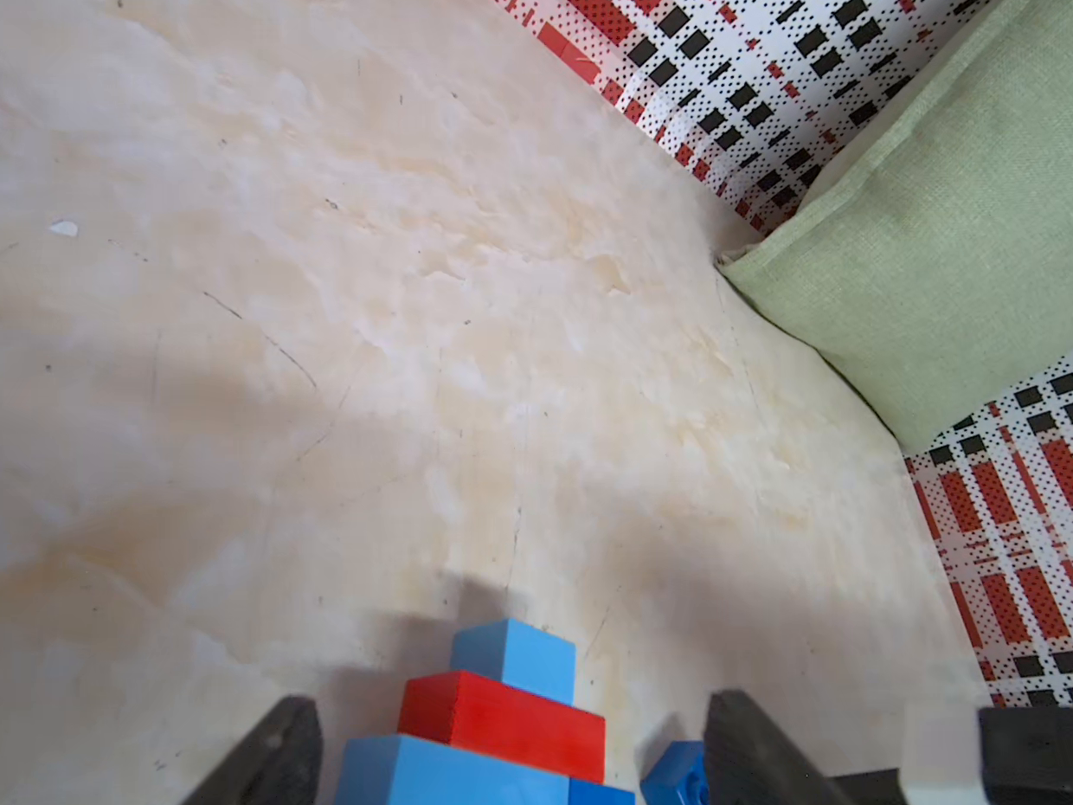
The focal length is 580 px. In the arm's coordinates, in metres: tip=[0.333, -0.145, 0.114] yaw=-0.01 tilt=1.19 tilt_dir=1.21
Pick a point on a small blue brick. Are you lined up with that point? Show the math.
Small blue brick: at (510, 653)
Spot straight below the gripper: (268, 759)
Gap right in the image: about 0.062 m
Gap up in the image: about 0.030 m
Image right, in the arm's axes = (cos(yaw), sin(yaw)) = (cos(-0.01), sin(-0.01)) = (1.000, -0.010)
Image up, in the arm's axes = (-sin(yaw), cos(yaw)) = (0.010, 1.000)
Move = gap right * image right + gap up * image up = 0.062 * (1.000, -0.010) + 0.030 * (0.010, 1.000) = (0.062, 0.029) m
Target = tip + move = (0.333, -0.145) + (0.062, 0.029) = (0.395, -0.116) m
Length of the move = sqrt(0.062^2 + 0.029^2) = 0.068 m
Lined up (within 0.02 m)? 0.068 >= 0.02, so no
